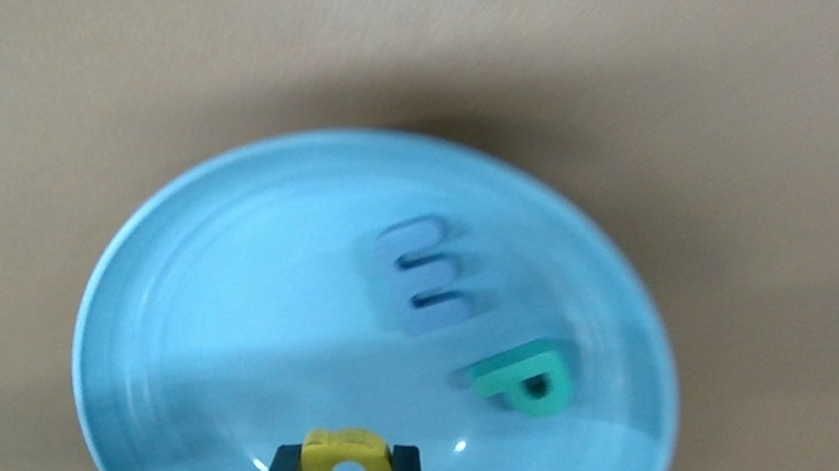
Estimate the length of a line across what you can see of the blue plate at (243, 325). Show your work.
Physical size ≈ 18.4 cm
Edges: (76, 325), (669, 353)
Apparent size = √((669 - 76)² + (353 - 325)²) = 594 px
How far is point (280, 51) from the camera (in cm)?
16.9
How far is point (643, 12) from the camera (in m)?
0.157
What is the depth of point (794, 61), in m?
0.158
